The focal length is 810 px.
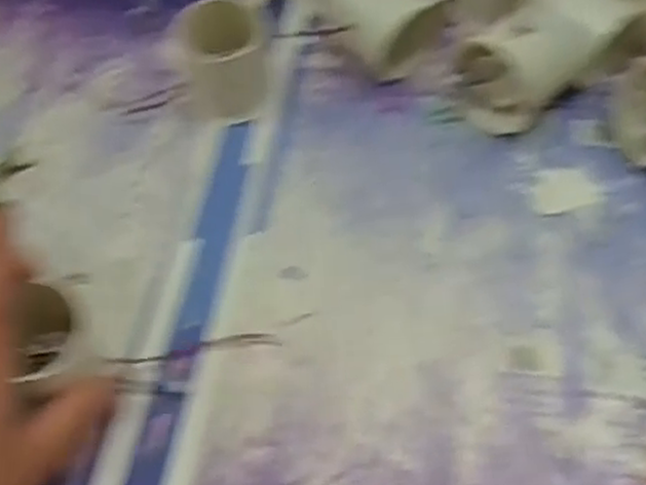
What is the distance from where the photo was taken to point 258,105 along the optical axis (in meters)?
0.48

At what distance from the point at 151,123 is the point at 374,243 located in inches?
6.10

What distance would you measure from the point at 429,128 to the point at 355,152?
46mm

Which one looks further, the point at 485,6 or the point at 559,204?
the point at 485,6

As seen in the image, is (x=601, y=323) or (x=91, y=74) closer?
(x=601, y=323)

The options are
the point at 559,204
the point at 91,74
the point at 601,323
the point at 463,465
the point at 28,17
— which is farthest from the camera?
the point at 28,17

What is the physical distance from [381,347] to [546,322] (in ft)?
0.27

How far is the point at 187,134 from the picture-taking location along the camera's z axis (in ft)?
1.55

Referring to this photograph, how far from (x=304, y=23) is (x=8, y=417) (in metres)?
0.31

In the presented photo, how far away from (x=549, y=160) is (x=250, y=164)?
0.17 meters

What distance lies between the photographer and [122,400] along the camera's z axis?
370 mm

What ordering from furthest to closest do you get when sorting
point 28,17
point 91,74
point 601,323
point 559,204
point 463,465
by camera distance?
point 28,17, point 91,74, point 559,204, point 601,323, point 463,465

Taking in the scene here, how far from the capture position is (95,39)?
52.5 cm

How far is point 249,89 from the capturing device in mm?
470

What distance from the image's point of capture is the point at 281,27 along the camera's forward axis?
52.1cm

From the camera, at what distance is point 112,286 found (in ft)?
1.35

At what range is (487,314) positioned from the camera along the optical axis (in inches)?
15.82

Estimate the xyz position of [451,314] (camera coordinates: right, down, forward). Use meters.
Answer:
(0.064, 0.036, 0.402)

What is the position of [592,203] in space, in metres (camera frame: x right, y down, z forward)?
(0.145, -0.021, 0.442)

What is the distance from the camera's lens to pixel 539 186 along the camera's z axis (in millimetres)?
448

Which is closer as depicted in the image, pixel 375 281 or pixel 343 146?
pixel 375 281

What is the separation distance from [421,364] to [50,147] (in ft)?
0.82

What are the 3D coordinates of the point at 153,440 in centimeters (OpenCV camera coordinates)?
(-7.7, 9.0, 36.2)
